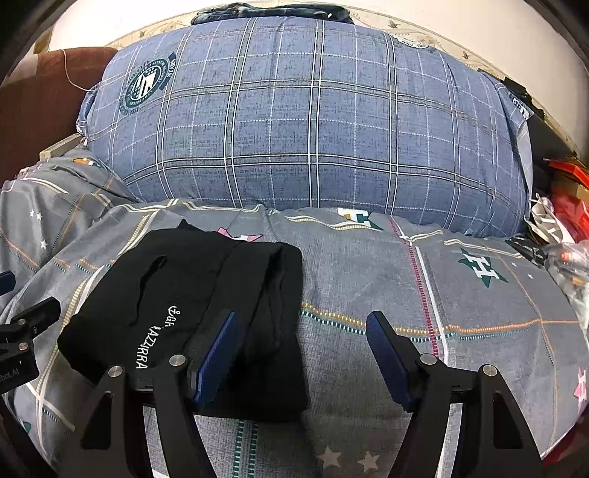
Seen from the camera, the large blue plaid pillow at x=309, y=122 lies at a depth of 0.38 m.
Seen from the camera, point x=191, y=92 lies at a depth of 0.36 m.
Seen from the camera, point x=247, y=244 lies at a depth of 0.21 m.
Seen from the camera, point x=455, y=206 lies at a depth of 0.41 m.
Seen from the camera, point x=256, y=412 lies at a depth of 0.12 m.
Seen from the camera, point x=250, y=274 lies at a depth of 0.18 m.
